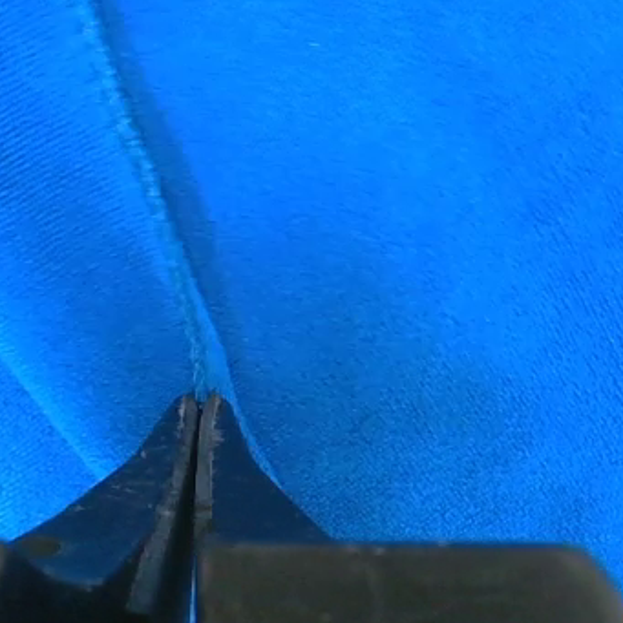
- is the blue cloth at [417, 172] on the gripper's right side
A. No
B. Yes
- B. Yes
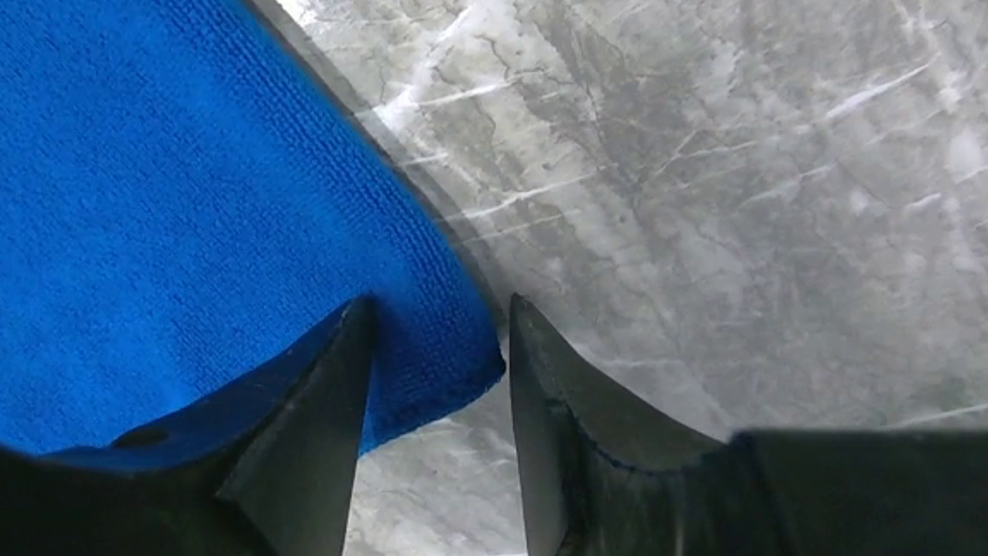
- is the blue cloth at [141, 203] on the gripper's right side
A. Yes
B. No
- B. No
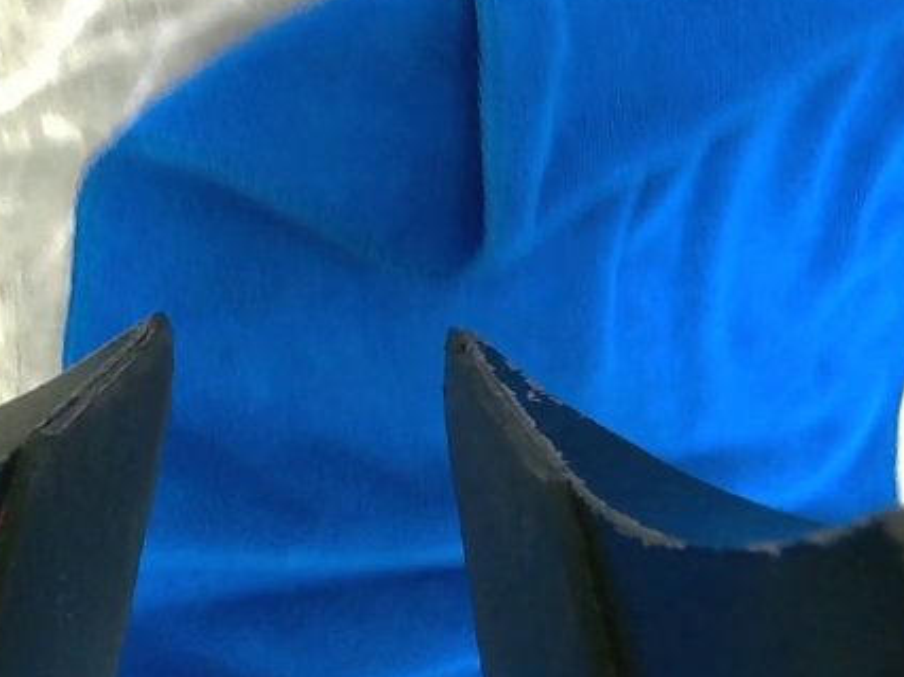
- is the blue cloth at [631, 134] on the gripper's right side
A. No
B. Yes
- B. Yes
